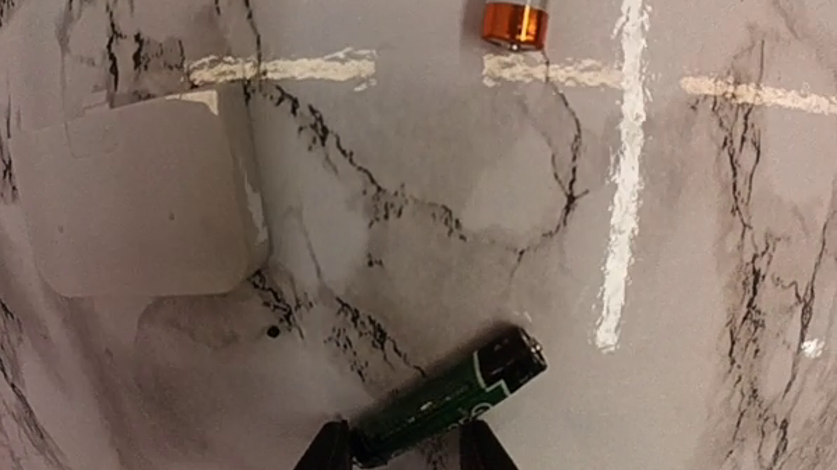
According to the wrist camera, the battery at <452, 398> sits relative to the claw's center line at 1.7 cm up.
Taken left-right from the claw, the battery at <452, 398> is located 0.9 cm to the right.
